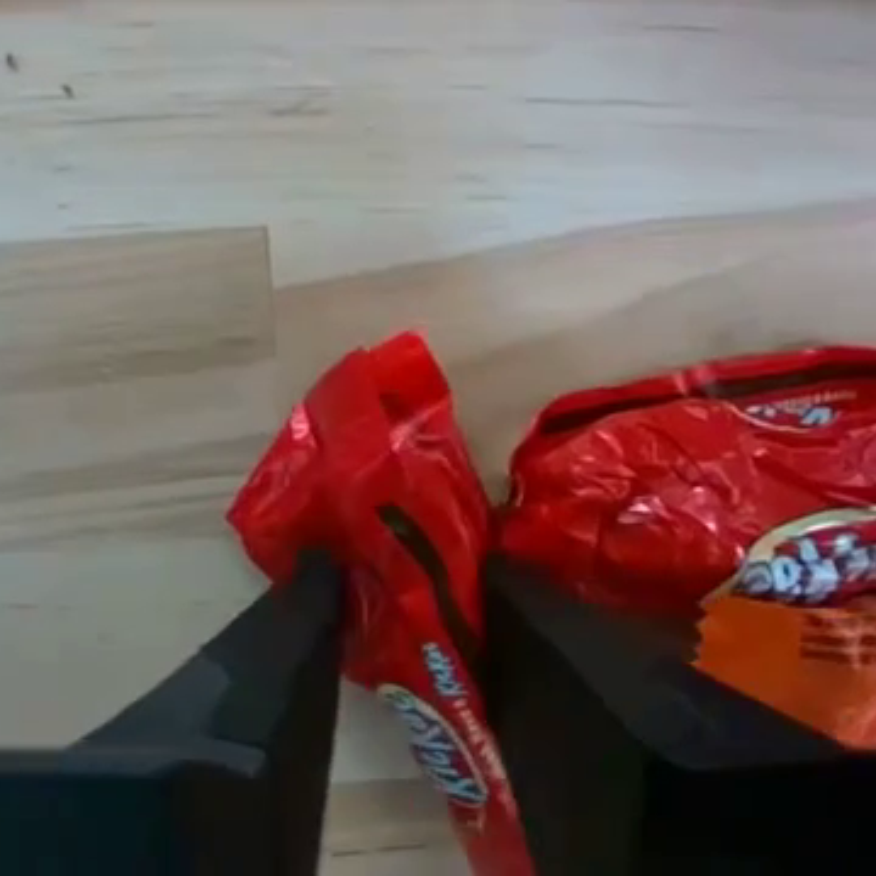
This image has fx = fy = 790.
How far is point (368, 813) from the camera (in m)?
0.131
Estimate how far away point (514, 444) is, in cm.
11.3
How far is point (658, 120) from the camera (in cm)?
10.1
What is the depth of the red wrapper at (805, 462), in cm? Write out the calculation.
True span: about 3.2 cm
Endpoints: (796, 353), (818, 603)
Span in the image = sqrt((818 - 796)^2 + (603 - 353)^2) = 251 px
Distance = focal length * true span / span in the image = 790 * 3.2 / 251 = 10.1 cm
